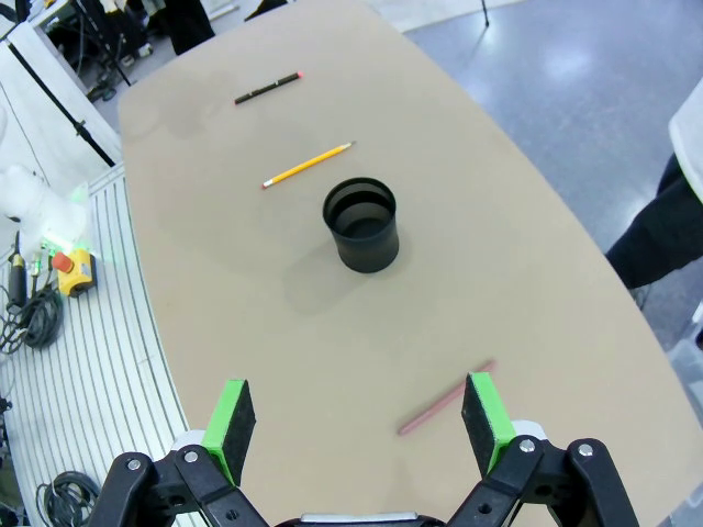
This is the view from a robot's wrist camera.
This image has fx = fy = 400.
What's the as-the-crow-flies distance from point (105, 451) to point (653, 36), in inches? I'd say 141.5 in.
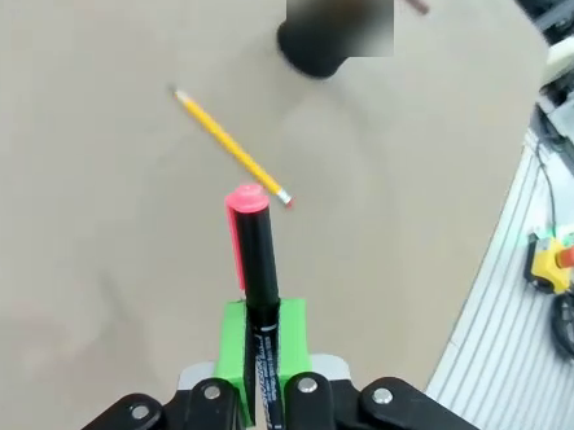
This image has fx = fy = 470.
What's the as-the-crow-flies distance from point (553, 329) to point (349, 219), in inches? I'd say 23.2 in.
